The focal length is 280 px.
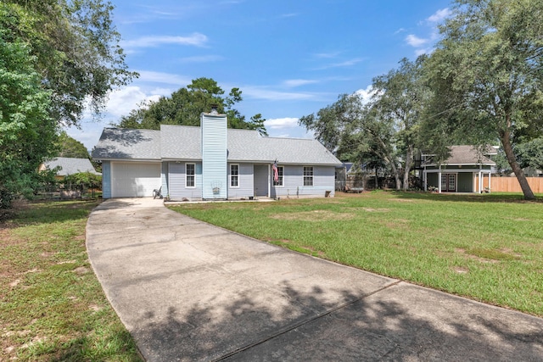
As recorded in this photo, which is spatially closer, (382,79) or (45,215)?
(45,215)

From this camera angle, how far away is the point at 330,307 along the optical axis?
10.1ft

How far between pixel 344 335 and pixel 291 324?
0.51 metres

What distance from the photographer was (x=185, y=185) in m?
16.3

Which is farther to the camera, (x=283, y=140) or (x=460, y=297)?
(x=283, y=140)

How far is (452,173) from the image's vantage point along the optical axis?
28.0m

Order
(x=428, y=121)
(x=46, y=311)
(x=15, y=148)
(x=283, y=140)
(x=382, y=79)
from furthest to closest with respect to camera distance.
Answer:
(x=382, y=79) → (x=283, y=140) → (x=428, y=121) → (x=15, y=148) → (x=46, y=311)

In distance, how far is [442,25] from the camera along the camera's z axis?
16922 mm

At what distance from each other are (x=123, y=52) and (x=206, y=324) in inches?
721

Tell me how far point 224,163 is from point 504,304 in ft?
47.8

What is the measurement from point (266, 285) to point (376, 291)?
1.40 metres

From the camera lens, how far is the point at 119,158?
16.4 metres

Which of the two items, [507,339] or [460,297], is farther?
[460,297]

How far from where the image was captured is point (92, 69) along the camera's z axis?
1562 cm

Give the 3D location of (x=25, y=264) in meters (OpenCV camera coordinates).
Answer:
(-4.00, 1.37, 4.54)

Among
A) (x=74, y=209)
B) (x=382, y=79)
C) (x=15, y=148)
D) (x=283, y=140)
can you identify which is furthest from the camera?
(x=382, y=79)

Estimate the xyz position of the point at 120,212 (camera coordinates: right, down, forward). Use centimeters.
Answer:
(-584, 121, 1075)

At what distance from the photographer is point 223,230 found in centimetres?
748

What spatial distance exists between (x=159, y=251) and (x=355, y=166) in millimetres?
26227

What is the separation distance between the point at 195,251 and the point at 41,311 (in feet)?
8.54

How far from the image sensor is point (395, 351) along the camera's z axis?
7.57 feet

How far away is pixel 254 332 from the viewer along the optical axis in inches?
102

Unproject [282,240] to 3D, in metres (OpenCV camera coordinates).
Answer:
(0.26, 1.36, 6.38)
